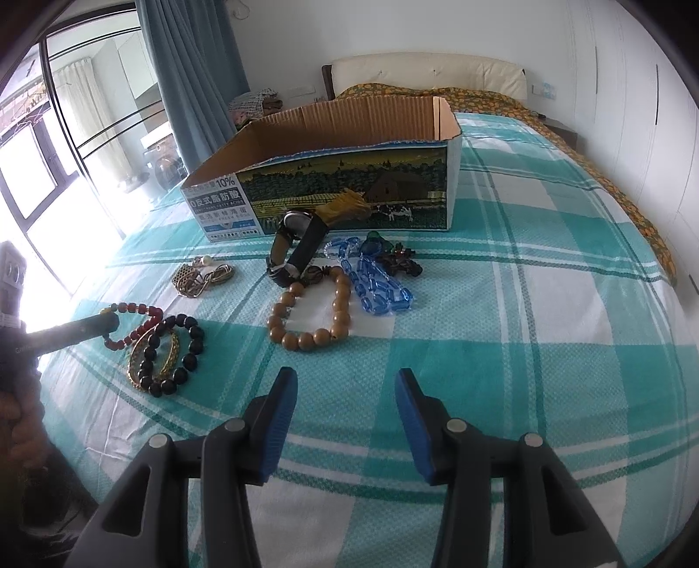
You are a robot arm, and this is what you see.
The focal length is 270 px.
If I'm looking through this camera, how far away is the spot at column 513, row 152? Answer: It's 0.324 m away.
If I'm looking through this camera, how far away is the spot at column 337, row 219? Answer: It's 0.238 m away.
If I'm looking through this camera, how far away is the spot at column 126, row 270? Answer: It's 0.316 m away.
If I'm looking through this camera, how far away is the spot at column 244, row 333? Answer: It's 0.193 m away.
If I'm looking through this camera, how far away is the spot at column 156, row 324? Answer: It's 0.213 m away.
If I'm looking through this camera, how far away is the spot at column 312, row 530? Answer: It's 0.100 m away.
